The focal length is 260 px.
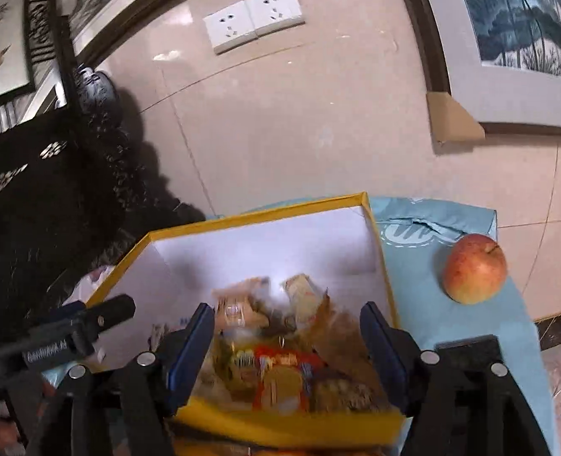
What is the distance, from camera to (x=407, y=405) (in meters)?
0.055

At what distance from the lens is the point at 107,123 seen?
1.378 ft

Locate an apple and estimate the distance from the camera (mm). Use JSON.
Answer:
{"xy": [474, 275], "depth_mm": 199}

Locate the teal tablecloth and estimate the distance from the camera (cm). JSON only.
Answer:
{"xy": [430, 315], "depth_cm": 24.2}

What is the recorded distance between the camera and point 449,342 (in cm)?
19.9

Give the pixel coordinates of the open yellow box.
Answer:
[376,252]

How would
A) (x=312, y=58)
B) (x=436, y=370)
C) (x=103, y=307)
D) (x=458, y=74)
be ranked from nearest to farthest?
1. (x=436, y=370)
2. (x=103, y=307)
3. (x=458, y=74)
4. (x=312, y=58)

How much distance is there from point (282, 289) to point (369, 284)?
116 mm

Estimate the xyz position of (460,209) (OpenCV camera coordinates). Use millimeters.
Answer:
(294, -34, 351)

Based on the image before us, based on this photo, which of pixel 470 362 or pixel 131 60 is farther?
pixel 131 60

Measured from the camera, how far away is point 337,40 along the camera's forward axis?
33.1 centimetres

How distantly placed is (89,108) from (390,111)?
1.973 ft

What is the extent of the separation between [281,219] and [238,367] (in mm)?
170

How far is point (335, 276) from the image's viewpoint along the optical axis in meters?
0.335

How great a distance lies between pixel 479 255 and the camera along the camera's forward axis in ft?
0.660

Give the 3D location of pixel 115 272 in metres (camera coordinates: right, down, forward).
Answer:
(-0.221, 0.057, 0.291)

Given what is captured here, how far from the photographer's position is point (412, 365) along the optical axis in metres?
0.066

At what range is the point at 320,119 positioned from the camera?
16.32 inches

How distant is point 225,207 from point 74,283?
1.218 feet

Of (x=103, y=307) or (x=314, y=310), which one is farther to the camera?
(x=314, y=310)
